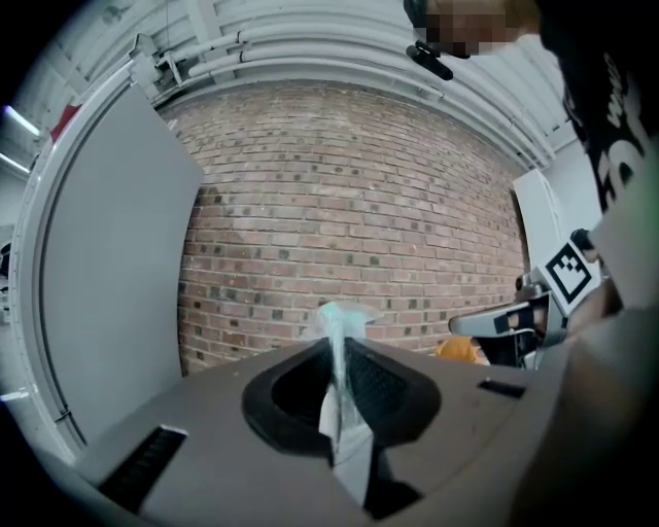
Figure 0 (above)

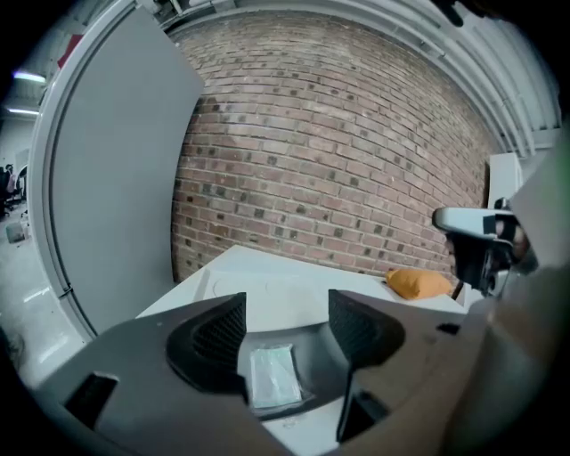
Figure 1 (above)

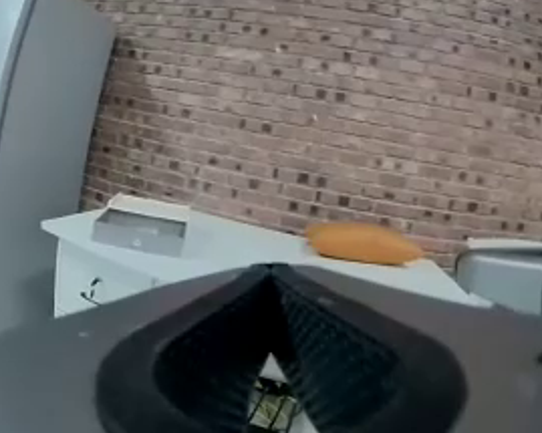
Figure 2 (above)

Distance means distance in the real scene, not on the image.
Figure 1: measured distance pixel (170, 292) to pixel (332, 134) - 77 cm
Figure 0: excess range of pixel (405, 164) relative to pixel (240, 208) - 11 cm
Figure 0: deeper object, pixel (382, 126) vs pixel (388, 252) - pixel (382, 126)
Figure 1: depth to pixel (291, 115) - 48 cm
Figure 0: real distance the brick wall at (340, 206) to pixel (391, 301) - 45 cm
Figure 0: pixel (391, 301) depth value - 60 cm
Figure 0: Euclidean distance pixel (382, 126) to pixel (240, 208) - 92 cm
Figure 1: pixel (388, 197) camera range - 53 cm
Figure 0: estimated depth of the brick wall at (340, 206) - 63 cm
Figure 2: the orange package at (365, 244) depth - 100 cm
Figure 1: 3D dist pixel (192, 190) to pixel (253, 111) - 46 cm
